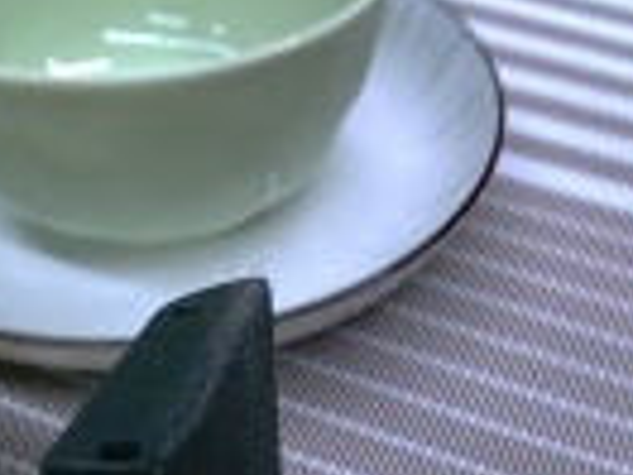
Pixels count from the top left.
Estimate the camera's range to the surface at [222, 45]. (Unit: meters) Number only.
=> 0.299
Estimate the camera's range to the surface at [395, 227]. (Unit: meters) Number only.
=> 0.266
Estimate the camera's range to the surface at [151, 467]. (Unit: meters) Number only.
=> 0.067
